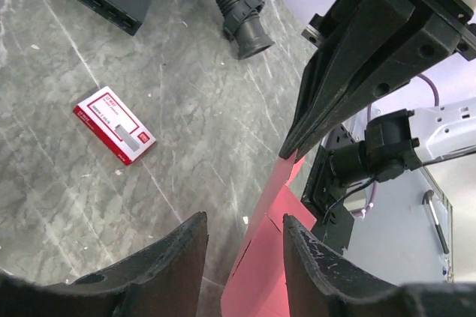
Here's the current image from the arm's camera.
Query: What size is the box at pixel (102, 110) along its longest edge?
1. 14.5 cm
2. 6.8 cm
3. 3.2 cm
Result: 2.
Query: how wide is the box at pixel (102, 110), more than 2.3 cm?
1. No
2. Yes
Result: 2.
